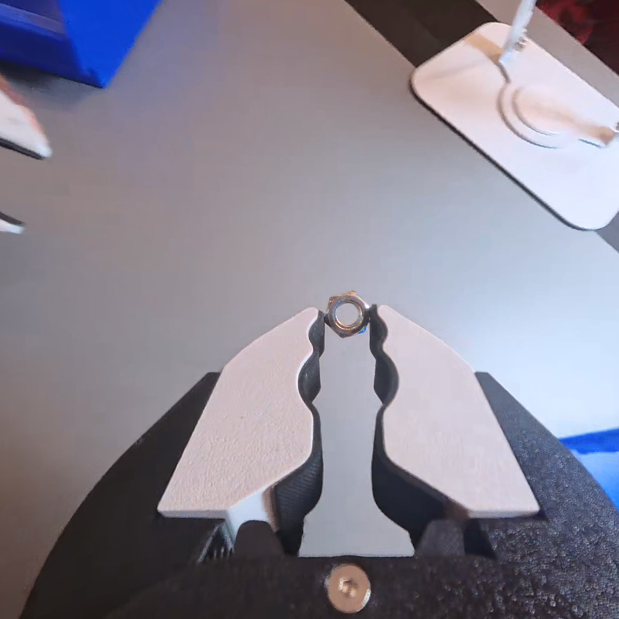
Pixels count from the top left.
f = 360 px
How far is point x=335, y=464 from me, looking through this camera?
220 millimetres
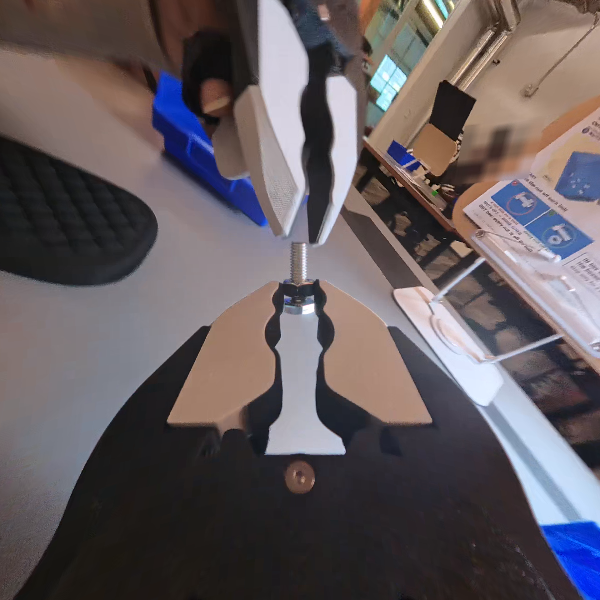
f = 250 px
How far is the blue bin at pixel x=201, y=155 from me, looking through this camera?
335 millimetres
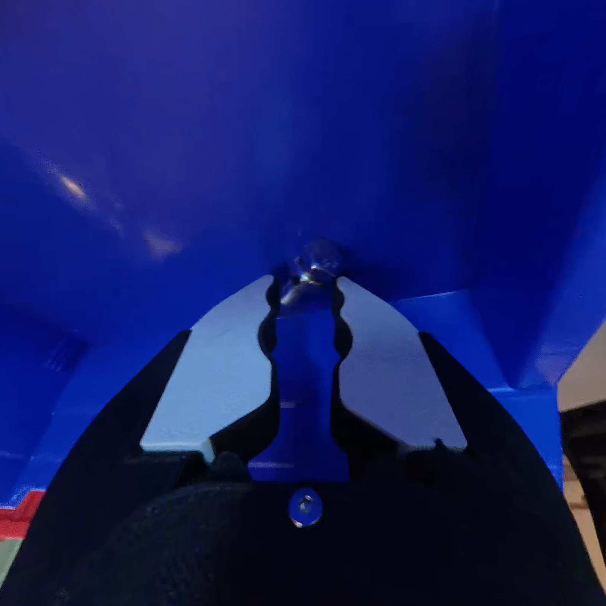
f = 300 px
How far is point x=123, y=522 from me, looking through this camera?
49 millimetres
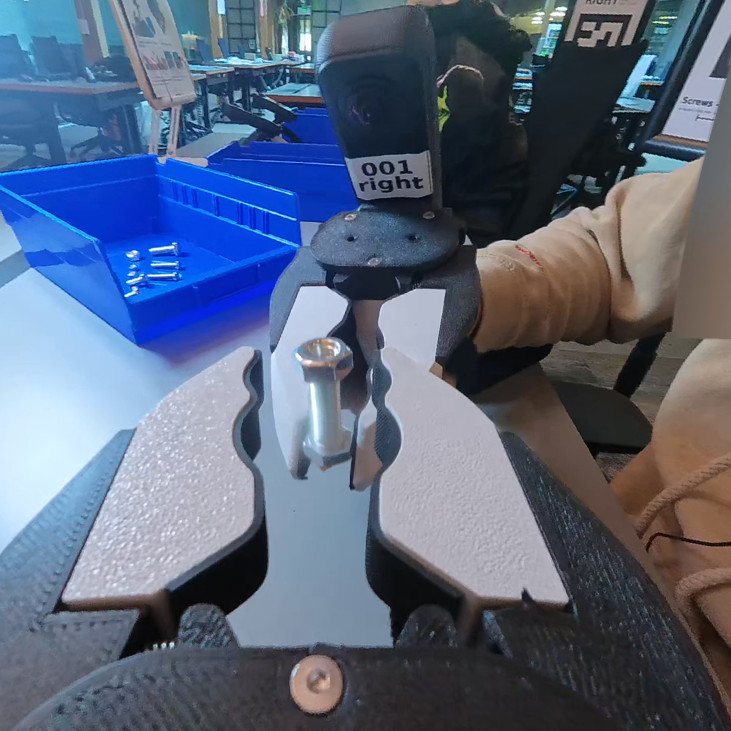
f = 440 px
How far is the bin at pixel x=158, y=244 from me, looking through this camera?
593 millimetres
